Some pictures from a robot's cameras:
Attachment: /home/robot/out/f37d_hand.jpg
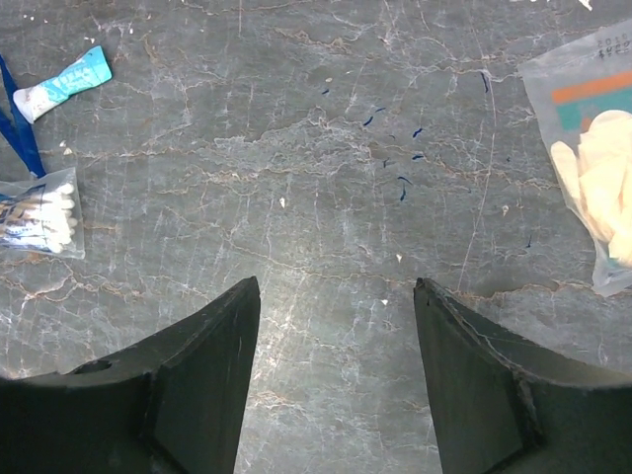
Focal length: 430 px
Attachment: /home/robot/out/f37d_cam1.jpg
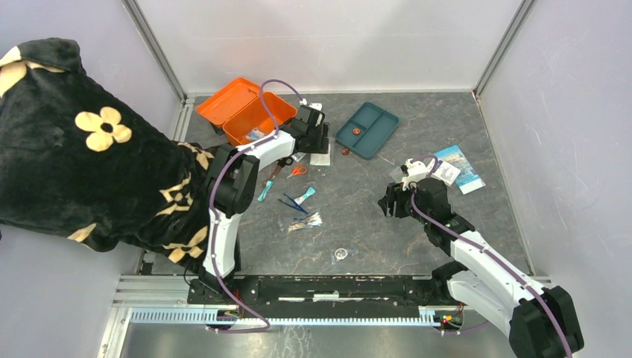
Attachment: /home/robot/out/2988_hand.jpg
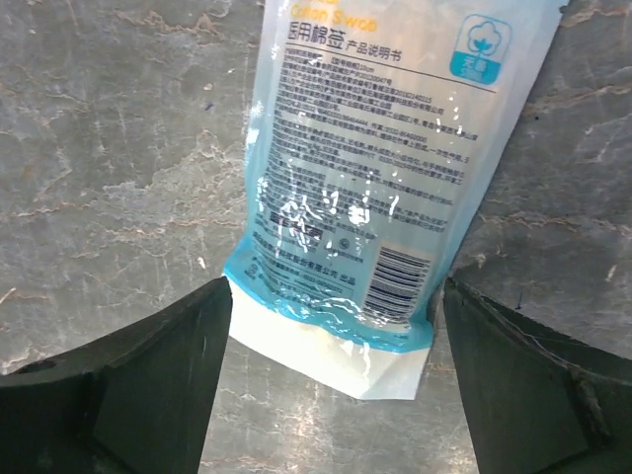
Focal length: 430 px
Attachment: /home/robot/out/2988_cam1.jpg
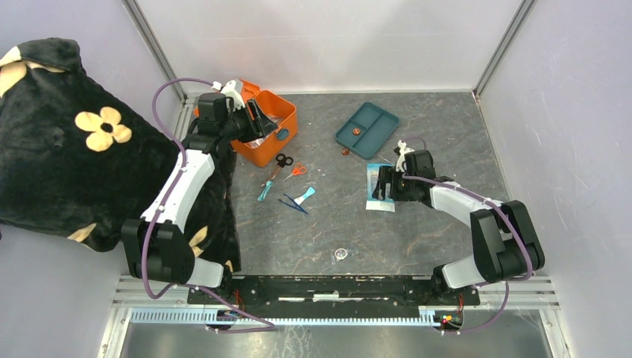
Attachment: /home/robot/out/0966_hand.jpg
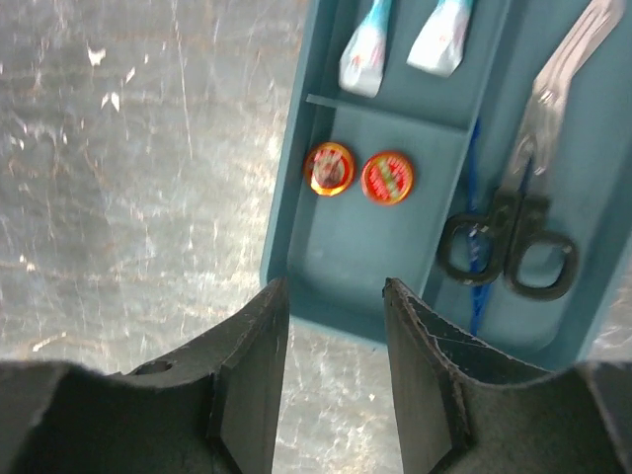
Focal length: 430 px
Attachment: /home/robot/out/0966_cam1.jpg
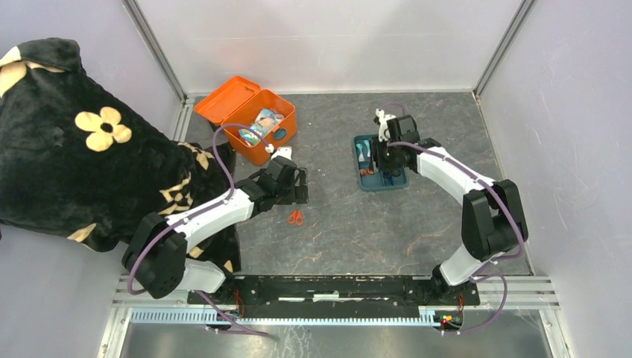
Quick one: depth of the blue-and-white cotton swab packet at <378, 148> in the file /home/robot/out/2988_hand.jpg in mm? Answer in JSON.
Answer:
{"value_mm": 136}
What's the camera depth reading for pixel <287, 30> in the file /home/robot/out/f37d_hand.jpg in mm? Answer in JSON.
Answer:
{"value_mm": 256}
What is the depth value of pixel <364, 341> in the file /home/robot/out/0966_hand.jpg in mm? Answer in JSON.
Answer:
{"value_mm": 208}
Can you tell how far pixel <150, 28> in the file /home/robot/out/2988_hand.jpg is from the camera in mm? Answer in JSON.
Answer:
{"value_mm": 171}
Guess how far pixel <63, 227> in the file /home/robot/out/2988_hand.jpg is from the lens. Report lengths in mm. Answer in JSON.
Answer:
{"value_mm": 225}
